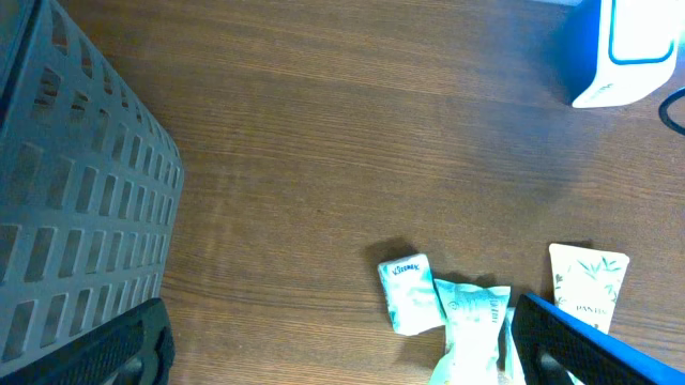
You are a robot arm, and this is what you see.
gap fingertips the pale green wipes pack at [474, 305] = 30 cm
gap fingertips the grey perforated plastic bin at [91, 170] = 19 cm
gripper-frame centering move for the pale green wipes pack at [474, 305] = 13 cm right; 19 cm down
